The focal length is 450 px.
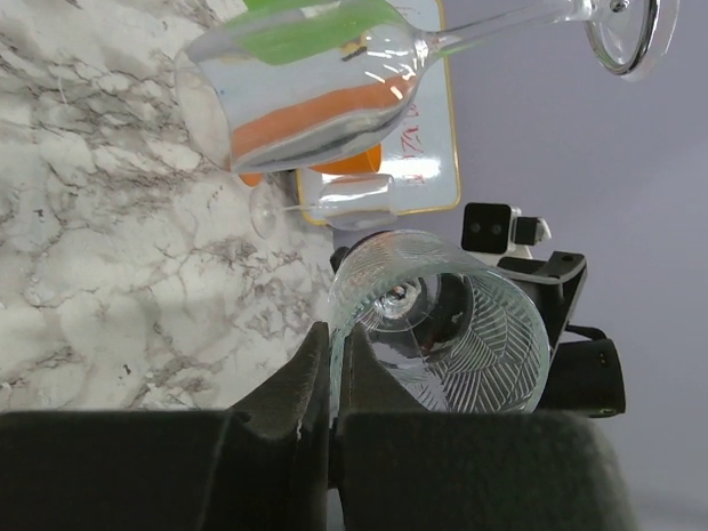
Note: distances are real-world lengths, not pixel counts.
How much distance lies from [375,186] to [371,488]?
20.11 inches

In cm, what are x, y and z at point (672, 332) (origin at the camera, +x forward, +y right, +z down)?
(71.9, 52.4, 11.1)

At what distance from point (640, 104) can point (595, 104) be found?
68mm

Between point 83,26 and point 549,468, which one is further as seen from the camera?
point 83,26

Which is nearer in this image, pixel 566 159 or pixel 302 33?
pixel 302 33

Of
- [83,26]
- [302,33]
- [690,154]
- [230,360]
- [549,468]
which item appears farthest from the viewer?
[690,154]

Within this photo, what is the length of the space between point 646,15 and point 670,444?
80.3cm

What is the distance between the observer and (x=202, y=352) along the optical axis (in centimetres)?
45.7

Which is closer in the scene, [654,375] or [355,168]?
[355,168]

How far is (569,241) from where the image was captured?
30.47 inches

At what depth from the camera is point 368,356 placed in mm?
108

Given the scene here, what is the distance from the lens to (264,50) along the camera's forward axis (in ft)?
0.562

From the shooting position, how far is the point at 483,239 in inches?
14.30

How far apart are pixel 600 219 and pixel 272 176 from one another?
55.2cm

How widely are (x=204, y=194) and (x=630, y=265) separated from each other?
2.233ft

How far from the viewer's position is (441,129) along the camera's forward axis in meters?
0.740

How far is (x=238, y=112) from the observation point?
179mm

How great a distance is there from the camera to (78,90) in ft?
1.116

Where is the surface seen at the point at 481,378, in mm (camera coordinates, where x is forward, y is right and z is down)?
(179, 51, 46)

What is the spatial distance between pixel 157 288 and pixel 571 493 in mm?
421

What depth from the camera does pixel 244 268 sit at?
1.799ft

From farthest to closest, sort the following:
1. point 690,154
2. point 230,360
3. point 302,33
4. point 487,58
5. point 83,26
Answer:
point 487,58 > point 690,154 > point 230,360 > point 83,26 > point 302,33

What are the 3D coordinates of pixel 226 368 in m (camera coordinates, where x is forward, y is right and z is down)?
(0.495, -0.141, 0.114)
